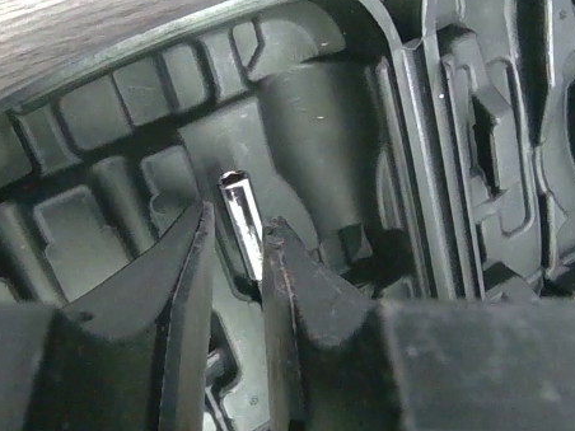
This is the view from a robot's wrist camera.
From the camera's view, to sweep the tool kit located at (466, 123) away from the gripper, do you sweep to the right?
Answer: yes
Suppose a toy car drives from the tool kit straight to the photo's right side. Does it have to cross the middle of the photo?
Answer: no
